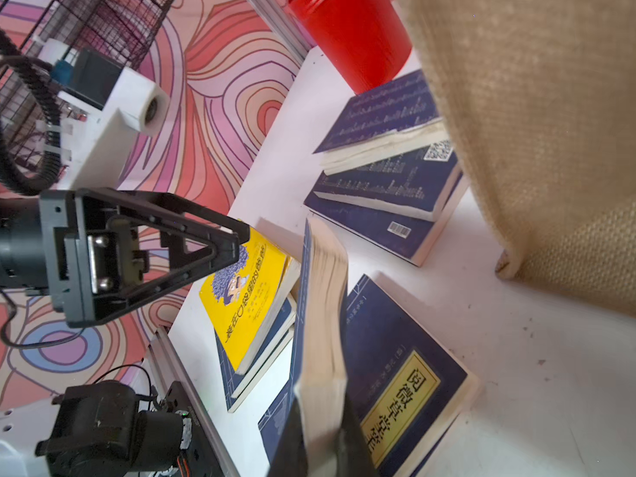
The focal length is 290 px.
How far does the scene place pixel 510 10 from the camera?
0.08m

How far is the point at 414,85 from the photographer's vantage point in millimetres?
345

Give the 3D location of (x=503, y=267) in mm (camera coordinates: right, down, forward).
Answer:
(138, 20, 211)

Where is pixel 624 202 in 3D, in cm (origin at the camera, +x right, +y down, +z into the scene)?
(15.0, -1.6, 13.8)

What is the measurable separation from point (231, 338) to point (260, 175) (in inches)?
13.77

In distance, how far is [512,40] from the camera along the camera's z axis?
8.1cm

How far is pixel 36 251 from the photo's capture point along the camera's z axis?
7.43 inches

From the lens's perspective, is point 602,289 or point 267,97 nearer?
point 602,289

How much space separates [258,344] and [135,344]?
44.9 cm

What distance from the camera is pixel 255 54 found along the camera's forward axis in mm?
721

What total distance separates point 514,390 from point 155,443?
406 millimetres

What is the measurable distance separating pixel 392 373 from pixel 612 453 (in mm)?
124

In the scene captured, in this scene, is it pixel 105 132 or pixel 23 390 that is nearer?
pixel 105 132

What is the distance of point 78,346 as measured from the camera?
578mm

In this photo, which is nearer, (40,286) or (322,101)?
(40,286)

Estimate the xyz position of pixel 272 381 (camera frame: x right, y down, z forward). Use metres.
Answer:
(-0.054, 0.158, 0.341)

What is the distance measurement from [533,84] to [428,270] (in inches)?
7.44

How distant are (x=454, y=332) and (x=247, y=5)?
792 mm

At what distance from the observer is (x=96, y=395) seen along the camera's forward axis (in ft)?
1.14

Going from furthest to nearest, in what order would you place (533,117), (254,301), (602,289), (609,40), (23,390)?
(23,390)
(254,301)
(602,289)
(533,117)
(609,40)

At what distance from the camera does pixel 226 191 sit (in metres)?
0.72

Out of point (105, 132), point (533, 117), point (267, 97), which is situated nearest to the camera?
point (533, 117)

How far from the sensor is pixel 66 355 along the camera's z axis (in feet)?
1.87
